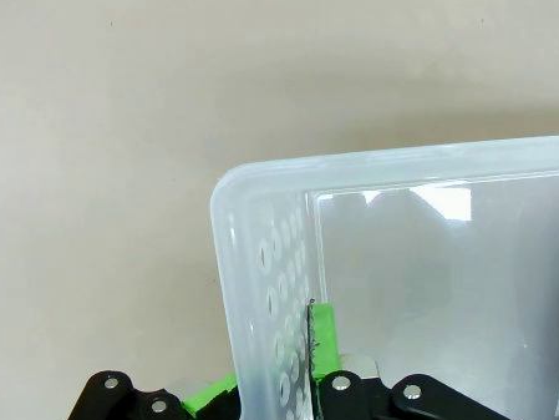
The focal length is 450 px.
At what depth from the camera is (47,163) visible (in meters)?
0.23

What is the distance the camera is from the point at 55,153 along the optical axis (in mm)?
226

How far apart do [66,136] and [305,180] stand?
0.17 metres

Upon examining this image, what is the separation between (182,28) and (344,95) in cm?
8.6

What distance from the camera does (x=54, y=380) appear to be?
0.25 metres

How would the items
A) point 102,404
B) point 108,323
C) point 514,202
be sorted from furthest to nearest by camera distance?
point 108,323 → point 514,202 → point 102,404

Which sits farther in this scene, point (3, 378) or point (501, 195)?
point (3, 378)

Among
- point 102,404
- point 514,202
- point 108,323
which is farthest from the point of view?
point 108,323

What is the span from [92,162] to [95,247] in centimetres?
4.5

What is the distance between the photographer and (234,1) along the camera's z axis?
20.1 cm

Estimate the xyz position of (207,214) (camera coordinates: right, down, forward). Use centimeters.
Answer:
(-3.5, 0.2, 21.8)

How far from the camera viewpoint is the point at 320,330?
129mm

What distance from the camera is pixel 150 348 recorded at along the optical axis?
0.23m

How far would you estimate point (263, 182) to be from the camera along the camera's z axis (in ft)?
0.37

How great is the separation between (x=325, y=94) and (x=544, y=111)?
105 mm

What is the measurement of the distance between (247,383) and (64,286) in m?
0.17

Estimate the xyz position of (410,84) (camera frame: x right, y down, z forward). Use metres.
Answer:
(0.059, -0.057, 0.193)

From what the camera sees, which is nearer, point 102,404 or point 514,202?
point 102,404

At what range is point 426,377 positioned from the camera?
102mm

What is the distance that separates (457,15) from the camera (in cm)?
18.6

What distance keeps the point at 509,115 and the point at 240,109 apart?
4.97 inches

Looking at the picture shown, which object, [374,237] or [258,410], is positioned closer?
[258,410]

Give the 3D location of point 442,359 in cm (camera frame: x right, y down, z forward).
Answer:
(7.6, 7.0, 19.4)
